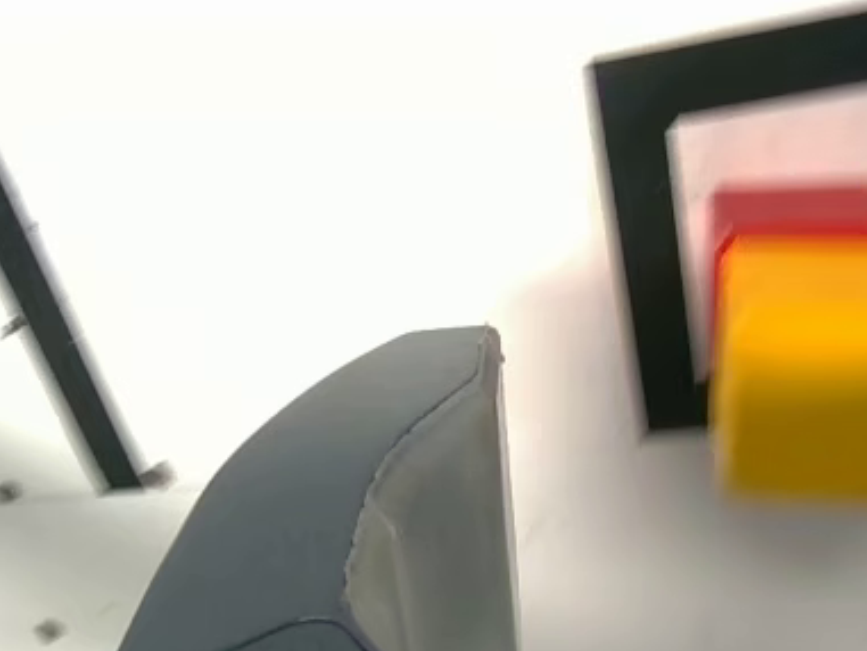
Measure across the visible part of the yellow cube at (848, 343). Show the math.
Physical span ≈ 4.9 cm
Edge pixels: (837, 496), (855, 249)
Span in pixels = √((855 - 837)² + (496 - 249)²) = 248 px
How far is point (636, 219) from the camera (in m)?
0.230
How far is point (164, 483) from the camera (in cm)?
30.3
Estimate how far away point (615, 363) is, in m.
0.251
